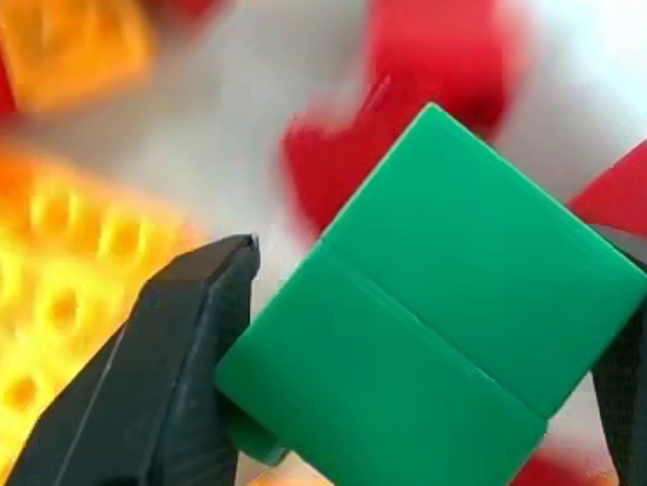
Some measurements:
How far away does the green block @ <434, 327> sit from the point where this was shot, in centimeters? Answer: 7.7cm.
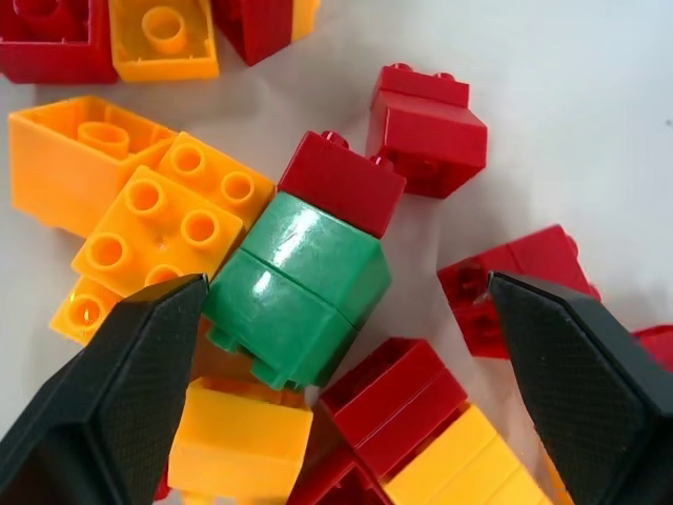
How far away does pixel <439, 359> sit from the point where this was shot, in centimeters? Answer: 10.6cm.
